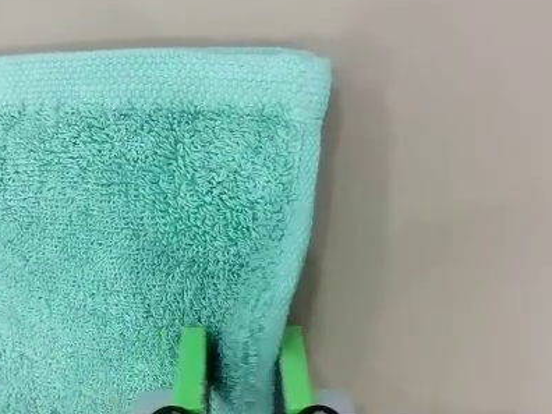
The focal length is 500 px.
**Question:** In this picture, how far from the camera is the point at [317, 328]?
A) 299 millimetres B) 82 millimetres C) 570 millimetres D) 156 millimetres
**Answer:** D)

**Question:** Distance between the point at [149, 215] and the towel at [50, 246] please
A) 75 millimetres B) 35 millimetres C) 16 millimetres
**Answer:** B)

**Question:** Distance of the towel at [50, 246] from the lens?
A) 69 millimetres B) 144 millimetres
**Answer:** B)

